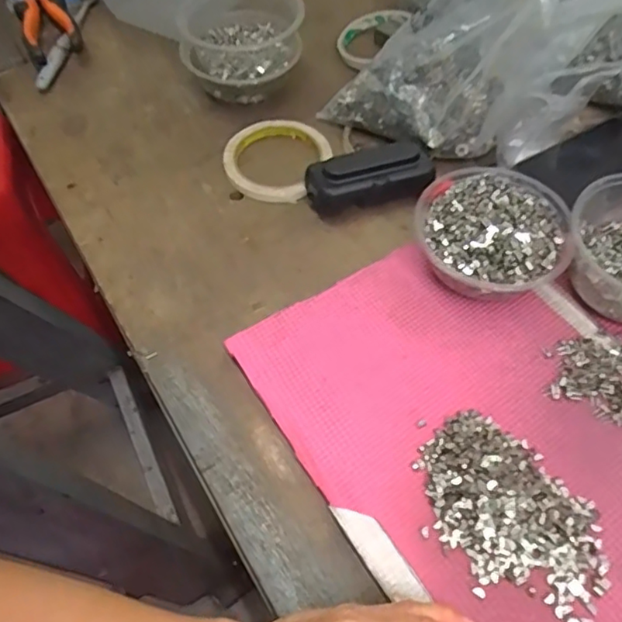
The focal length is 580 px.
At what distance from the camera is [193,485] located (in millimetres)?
1073

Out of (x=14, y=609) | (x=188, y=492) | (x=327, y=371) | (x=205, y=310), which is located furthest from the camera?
(x=188, y=492)

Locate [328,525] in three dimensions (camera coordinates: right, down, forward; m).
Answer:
(0.011, 0.133, 0.361)

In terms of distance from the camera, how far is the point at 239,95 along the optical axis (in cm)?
56.9

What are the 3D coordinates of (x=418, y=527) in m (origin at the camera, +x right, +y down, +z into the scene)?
(0.065, 0.131, 0.351)

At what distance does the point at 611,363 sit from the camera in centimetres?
40.5

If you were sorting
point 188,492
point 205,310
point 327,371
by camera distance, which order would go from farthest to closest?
point 188,492
point 205,310
point 327,371

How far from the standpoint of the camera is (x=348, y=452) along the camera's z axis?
0.381 m

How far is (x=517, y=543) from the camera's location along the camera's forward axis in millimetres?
342

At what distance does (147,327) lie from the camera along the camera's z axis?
44.6 centimetres

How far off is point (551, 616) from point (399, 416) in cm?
14.2

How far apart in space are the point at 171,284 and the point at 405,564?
270mm

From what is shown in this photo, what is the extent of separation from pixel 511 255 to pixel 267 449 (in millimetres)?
218

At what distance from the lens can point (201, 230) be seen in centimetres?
49.9

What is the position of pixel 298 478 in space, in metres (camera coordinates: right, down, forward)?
(-0.008, 0.109, 0.379)

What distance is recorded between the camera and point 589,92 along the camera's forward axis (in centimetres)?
46.7

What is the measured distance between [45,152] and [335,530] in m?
0.462

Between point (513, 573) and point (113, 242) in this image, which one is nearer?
point (513, 573)

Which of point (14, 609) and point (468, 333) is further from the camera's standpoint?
point (468, 333)

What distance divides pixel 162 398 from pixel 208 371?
37 mm

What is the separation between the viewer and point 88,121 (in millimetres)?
573

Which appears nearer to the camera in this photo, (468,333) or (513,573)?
(513,573)

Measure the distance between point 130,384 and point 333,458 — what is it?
2.520 feet
